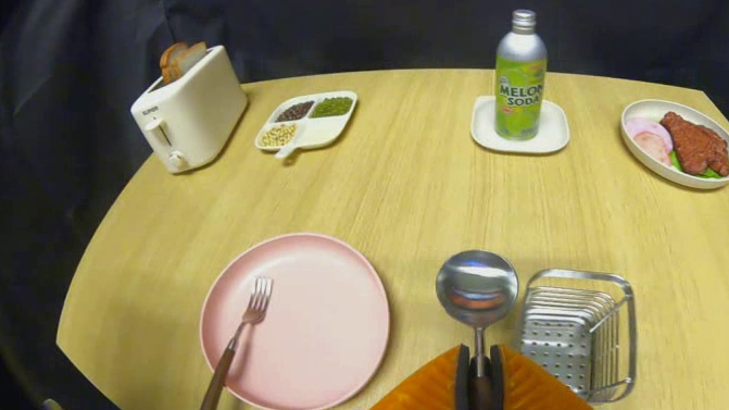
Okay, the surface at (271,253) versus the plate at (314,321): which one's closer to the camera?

plate at (314,321)

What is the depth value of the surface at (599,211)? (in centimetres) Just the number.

32.8

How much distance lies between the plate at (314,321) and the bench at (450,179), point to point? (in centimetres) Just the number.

24.5

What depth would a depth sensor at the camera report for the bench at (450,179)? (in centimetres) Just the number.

42.4

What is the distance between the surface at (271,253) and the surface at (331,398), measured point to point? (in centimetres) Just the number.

18.6

